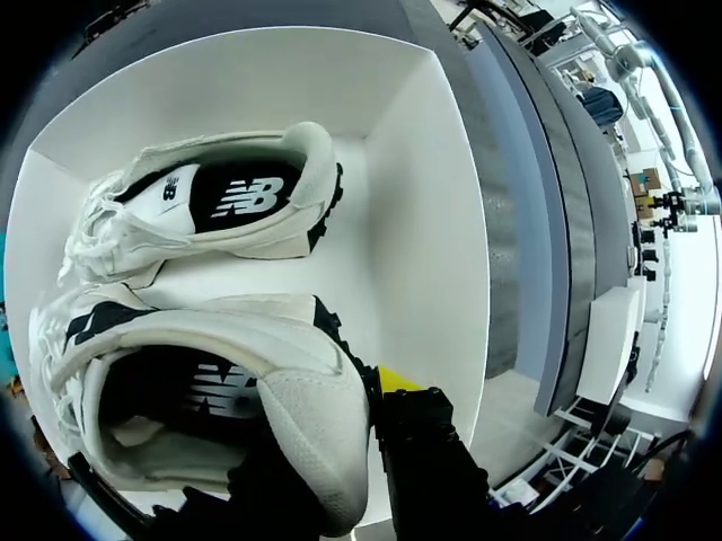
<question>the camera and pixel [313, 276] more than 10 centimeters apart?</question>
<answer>Yep.</answer>
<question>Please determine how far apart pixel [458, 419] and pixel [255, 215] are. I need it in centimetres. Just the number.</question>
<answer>19.7</answer>
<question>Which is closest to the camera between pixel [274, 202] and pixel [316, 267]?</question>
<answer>pixel [274, 202]</answer>
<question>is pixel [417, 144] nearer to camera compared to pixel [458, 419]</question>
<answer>Nope.</answer>
